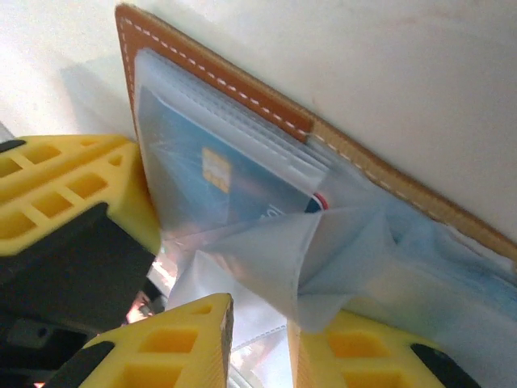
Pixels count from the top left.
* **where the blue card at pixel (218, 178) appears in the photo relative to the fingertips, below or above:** above
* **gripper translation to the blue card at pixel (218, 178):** 0.01 meters to the left, 0.04 meters up and 0.00 meters forward
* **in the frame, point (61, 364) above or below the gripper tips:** below
